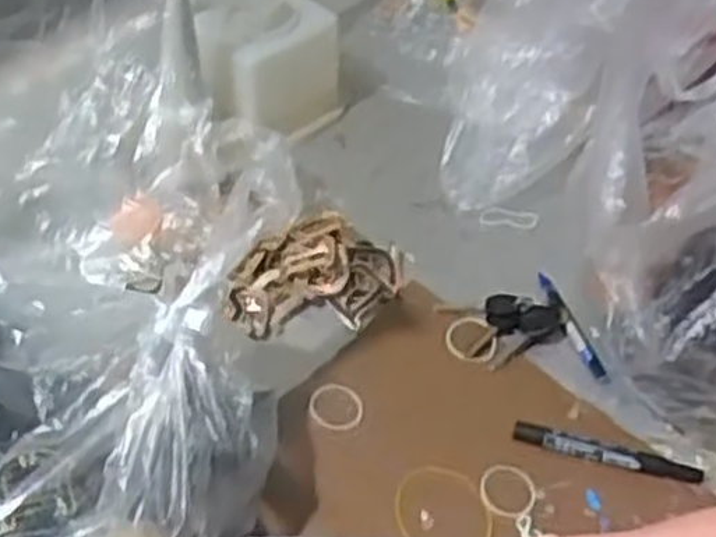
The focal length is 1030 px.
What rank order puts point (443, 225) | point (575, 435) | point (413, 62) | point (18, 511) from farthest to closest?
point (413, 62) → point (443, 225) → point (575, 435) → point (18, 511)

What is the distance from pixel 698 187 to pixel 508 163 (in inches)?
12.53

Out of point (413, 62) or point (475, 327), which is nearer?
point (475, 327)

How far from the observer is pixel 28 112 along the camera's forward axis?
890mm

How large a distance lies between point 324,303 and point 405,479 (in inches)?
6.86

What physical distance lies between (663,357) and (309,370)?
274 millimetres

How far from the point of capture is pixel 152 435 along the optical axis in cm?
66.2

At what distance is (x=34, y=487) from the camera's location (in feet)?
2.165

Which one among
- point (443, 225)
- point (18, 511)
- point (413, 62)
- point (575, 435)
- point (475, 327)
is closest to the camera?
point (18, 511)

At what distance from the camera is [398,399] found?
795mm

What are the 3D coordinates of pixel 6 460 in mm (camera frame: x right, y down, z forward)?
(-232, 127, 673)

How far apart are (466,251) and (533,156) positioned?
0.106 meters

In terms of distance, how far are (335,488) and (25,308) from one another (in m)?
0.256

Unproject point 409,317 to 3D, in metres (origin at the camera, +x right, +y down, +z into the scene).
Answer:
(0.042, 0.040, 0.860)

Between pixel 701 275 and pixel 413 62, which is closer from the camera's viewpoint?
pixel 701 275

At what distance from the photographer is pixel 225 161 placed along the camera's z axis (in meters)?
0.977

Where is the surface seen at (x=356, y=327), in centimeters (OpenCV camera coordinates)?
(-0.1, 4.8, 84.7)

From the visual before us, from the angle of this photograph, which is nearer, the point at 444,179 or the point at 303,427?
the point at 303,427

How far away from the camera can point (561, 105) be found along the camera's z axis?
37.19 inches

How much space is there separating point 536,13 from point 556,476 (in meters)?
0.401

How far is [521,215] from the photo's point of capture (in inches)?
36.75

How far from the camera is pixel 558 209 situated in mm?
926

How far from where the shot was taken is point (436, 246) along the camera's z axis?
0.942 meters
